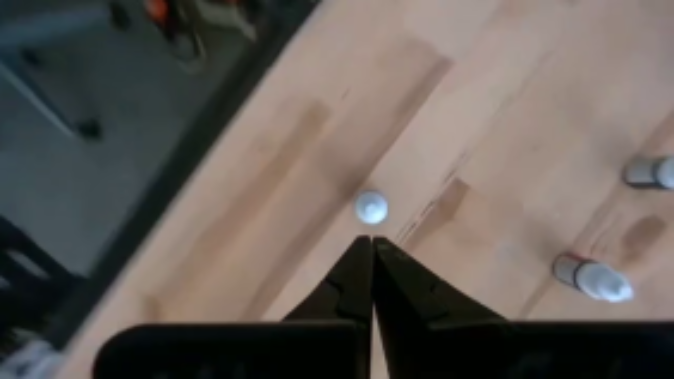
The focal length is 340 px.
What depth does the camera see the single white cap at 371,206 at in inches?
Around 7.7 inches.
